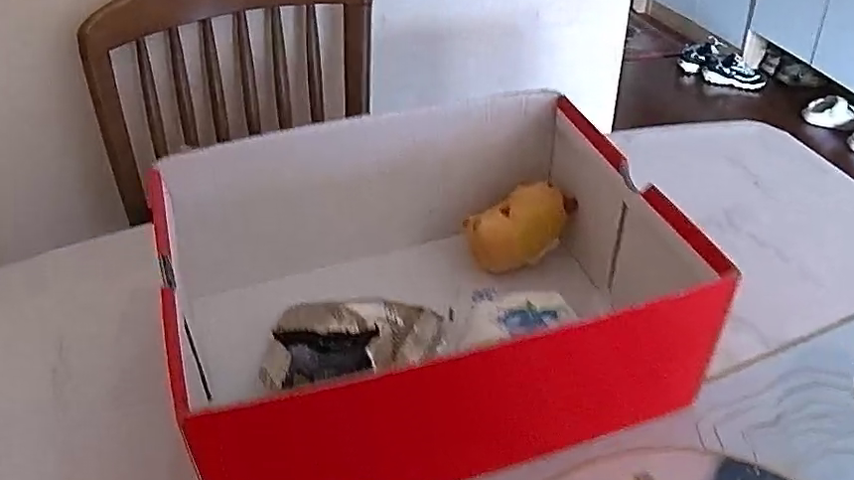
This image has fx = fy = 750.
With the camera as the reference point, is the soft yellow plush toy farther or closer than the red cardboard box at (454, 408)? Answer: farther
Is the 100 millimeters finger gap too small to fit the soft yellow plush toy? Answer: No.
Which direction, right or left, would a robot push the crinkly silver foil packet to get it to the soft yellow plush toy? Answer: right
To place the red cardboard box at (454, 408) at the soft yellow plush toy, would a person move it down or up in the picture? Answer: up
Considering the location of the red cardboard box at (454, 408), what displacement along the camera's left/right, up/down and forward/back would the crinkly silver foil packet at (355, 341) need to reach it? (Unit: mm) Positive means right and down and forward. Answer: [54, 30, -45]
